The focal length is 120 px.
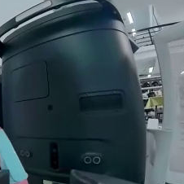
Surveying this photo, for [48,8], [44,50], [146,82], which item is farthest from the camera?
[146,82]

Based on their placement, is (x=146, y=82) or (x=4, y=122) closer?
(x=4, y=122)

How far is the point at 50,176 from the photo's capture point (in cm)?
32.5

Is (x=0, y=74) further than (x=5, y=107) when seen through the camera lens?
Yes

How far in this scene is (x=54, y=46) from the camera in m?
0.370

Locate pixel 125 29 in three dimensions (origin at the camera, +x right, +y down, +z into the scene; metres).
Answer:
(0.117, -0.202, 0.419)

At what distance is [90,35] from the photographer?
1.216 ft

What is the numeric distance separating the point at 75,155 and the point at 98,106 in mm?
156

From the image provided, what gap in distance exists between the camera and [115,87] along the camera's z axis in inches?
13.96

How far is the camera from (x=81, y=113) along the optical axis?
34.3 cm

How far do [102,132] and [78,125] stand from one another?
6.7cm

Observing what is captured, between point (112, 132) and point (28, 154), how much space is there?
0.287m

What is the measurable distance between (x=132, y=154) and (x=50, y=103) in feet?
0.924

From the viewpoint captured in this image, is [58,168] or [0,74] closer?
[58,168]

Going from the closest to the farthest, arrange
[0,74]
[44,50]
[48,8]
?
1. [48,8]
2. [44,50]
3. [0,74]

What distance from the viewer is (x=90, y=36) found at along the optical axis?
37.0 cm

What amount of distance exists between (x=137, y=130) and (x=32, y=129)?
32.3cm

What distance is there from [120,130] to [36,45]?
1.199 ft

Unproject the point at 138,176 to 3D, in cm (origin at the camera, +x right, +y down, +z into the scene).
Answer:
(16.6, 25.0, 35.2)

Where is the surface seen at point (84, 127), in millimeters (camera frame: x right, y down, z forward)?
(-18, 97, 338)

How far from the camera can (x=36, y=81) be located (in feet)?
1.192

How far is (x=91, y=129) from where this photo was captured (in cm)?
33.8

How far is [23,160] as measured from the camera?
34.6 centimetres
